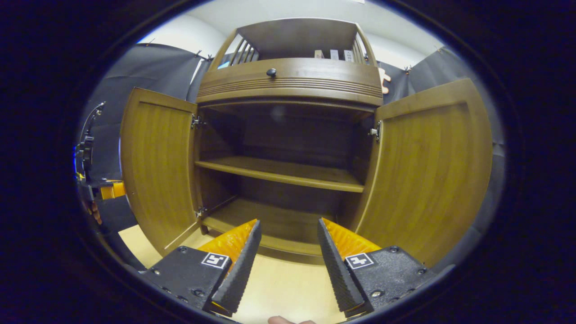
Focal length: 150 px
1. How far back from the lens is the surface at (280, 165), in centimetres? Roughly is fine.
Roughly 51 centimetres
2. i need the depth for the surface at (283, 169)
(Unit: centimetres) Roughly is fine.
Roughly 46 centimetres
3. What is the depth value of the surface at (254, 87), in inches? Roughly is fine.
Roughly 13 inches
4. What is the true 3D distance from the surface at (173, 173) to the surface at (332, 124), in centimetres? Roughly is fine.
Roughly 64 centimetres
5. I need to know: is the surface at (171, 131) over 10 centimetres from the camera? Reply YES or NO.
YES
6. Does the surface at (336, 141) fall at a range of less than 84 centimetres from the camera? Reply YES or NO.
YES
